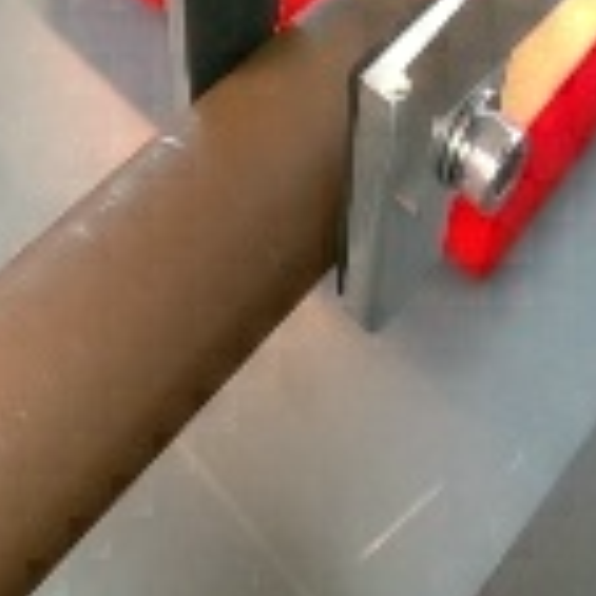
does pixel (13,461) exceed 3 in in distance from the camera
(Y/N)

Y

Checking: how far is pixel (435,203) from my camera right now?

The distance from the camera to pixel (435,203) comes out to 4.9 in.

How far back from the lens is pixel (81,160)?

From where the picture was taken, pixel (81,160) is about 11.3 in away.

